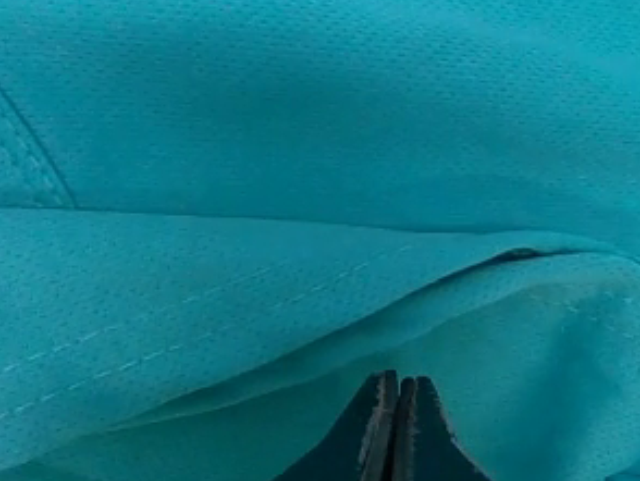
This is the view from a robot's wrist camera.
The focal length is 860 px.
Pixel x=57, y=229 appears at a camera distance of 5.7 in.
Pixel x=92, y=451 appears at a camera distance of 6.0 in.
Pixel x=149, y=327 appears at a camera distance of 5.6 in.
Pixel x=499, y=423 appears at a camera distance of 6.4 in.
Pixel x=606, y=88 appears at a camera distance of 6.5 in.
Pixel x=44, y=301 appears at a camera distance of 5.6 in.
